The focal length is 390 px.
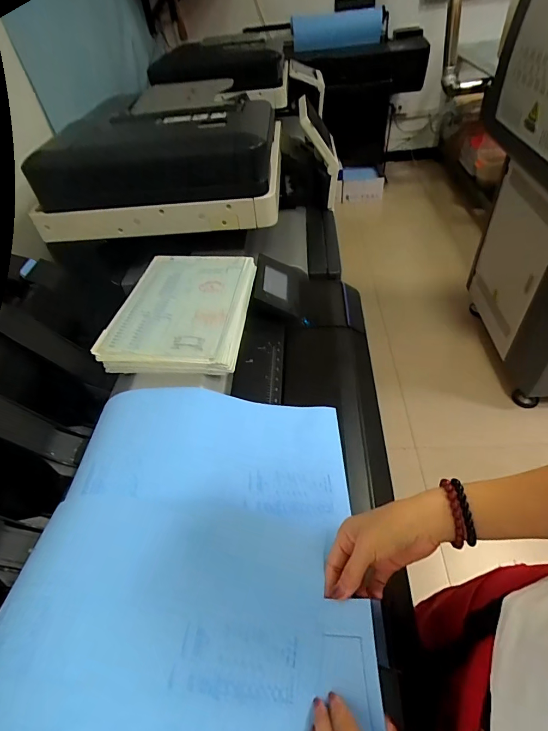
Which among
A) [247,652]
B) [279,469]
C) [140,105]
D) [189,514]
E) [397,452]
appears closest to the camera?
[247,652]

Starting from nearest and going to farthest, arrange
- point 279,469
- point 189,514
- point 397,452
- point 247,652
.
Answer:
point 247,652
point 189,514
point 279,469
point 397,452

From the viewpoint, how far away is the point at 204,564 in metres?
0.434

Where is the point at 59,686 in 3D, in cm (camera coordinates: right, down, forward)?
(-19.4, 29.1, 35.7)

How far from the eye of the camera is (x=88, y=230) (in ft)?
3.305

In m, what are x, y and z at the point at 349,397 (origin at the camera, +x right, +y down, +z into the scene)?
(0.136, 0.059, 0.710)

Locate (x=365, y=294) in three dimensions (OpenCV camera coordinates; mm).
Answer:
(495, -384, 2124)

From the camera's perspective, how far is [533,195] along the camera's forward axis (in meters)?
1.347

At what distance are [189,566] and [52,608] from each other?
0.141 metres

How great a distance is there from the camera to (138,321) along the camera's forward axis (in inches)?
26.97

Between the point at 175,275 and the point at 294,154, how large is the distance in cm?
75.5

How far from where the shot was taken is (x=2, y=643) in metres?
0.400

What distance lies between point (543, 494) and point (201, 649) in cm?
35.7

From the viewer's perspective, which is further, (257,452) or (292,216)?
(292,216)

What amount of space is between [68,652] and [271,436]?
0.337m

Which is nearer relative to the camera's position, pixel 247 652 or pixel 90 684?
pixel 90 684

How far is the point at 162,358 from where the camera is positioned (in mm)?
625

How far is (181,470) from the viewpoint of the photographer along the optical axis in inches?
20.56

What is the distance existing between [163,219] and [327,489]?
778mm

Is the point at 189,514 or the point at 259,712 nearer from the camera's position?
the point at 259,712

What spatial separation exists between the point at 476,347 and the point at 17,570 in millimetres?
2254

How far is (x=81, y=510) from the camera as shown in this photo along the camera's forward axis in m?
0.479

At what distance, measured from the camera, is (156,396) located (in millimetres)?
595
